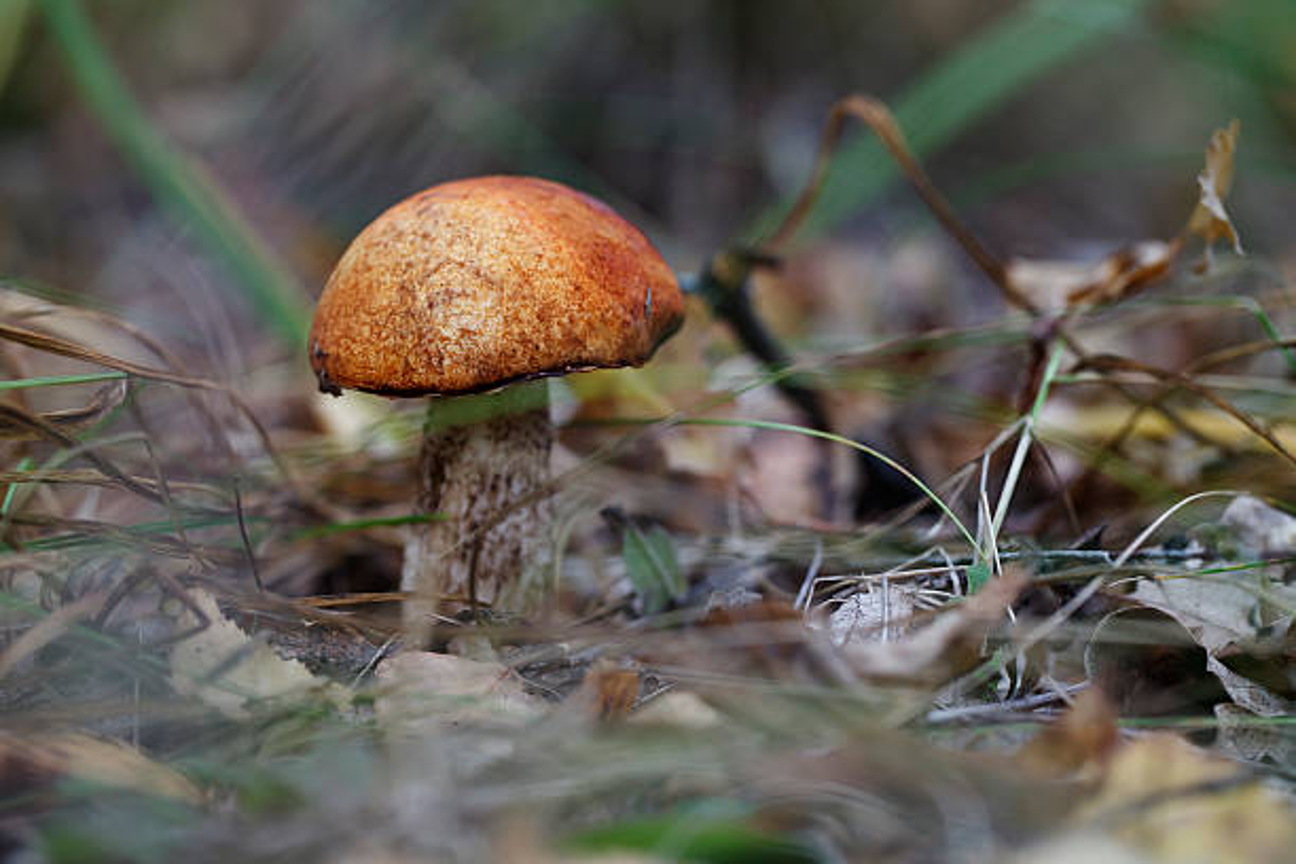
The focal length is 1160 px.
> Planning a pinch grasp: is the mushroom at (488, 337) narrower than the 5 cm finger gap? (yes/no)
no
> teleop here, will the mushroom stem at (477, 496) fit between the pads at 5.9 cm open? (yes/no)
yes
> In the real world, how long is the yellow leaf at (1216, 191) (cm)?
3.3
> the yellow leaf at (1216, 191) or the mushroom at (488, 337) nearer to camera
mushroom
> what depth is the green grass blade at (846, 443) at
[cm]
23.7
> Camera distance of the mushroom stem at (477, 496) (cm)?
27.1
